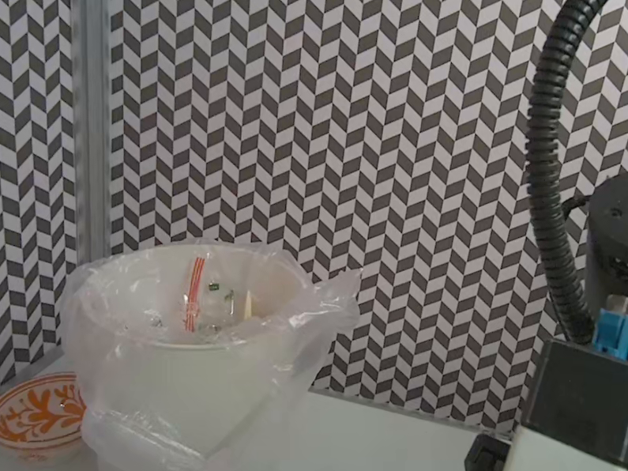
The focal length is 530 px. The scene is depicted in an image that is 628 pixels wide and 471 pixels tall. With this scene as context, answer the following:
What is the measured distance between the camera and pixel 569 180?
64.2 cm

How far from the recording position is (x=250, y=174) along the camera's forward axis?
74.5 cm

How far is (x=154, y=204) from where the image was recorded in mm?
794

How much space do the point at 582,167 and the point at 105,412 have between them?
22.65 inches

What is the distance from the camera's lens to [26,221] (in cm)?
71.9

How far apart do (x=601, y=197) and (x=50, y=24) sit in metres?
0.671

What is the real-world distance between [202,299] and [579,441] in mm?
483

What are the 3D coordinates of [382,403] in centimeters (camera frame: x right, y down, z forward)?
(10.6, 22.6, 76.8)

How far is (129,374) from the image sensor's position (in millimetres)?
428

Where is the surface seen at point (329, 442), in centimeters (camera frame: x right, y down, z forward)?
(2.6, 24.3, 68.3)

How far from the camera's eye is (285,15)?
2.186 ft

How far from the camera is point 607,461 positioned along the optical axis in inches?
4.95

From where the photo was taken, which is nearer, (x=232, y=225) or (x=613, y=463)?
(x=613, y=463)

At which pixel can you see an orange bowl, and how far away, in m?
(40, 411), 0.643 m

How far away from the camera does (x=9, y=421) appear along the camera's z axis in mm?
621

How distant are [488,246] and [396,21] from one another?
0.983 feet

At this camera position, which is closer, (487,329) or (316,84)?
(316,84)
